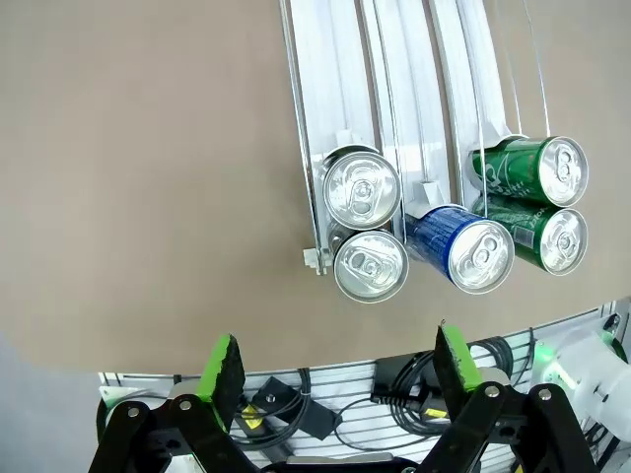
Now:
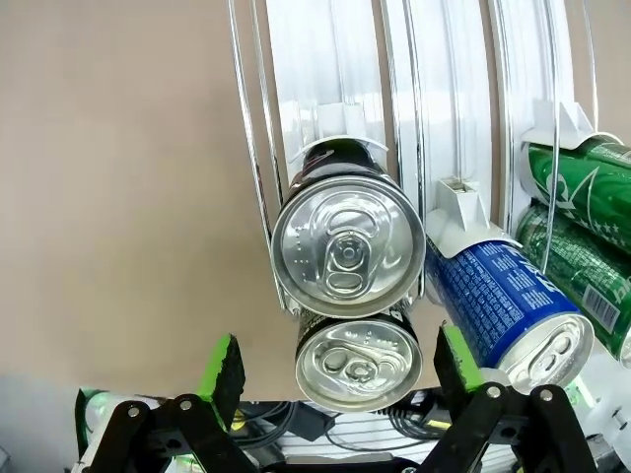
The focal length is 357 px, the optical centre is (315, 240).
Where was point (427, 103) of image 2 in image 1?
[402, 132]
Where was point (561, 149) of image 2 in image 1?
[488, 147]
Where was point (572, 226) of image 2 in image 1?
[506, 199]
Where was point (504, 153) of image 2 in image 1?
[456, 161]
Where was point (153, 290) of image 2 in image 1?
[206, 272]
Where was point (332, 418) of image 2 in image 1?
[339, 414]
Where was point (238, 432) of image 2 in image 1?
[254, 430]
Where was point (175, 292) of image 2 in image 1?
[224, 272]
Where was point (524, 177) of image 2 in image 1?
[472, 177]
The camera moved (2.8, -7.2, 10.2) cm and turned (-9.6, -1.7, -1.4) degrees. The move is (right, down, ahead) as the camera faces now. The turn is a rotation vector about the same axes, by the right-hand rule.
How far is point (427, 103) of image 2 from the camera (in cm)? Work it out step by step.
Match in image 1: (402, 132)
Lens distortion: too large to triangulate
Depth by eye: about 20.7 cm
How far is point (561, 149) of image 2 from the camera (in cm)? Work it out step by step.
Match in image 1: (488, 147)
Lens distortion: too large to triangulate
Depth by eye: about 16.7 cm
